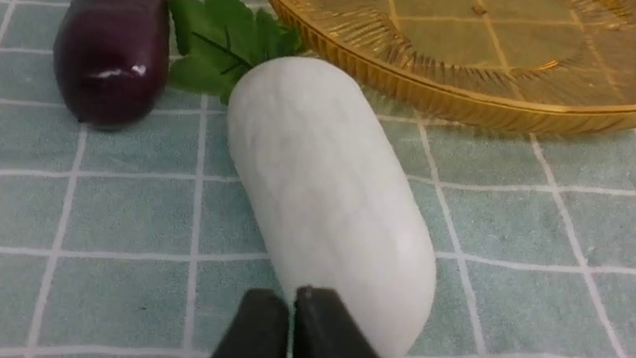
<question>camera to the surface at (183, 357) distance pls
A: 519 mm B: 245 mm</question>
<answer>B</answer>
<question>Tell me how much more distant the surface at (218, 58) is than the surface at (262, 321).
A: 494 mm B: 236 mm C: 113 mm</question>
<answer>B</answer>
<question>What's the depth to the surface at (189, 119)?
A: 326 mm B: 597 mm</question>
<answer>A</answer>
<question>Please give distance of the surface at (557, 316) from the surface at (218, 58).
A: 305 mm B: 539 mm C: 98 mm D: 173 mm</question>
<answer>D</answer>
